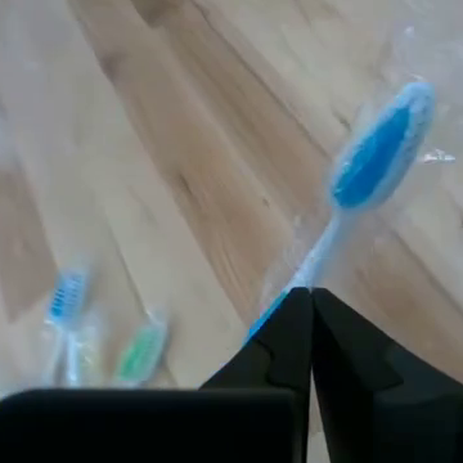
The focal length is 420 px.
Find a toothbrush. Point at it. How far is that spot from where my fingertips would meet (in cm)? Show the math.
Where the fingertips would meet: pixel (311, 302), depth ~ 10.9 cm
Toothbrush: pixel (377, 162), depth ~ 18.4 cm
Forward = object depth - fingertip depth = 18.4 - 10.9 = 7.5 cm
Right of the fingertips ~ 3.7 cm
Down from the fingertips ~ -4.9 cm
Total distance = sqrt(forward**2 + right**2 + down**2) = sqrt(7.5**2 + 3.7**2 + (-4.9)**2) = 9.7 cm
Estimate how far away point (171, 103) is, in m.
0.251
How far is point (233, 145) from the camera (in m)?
0.222
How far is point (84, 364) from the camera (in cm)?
22.2
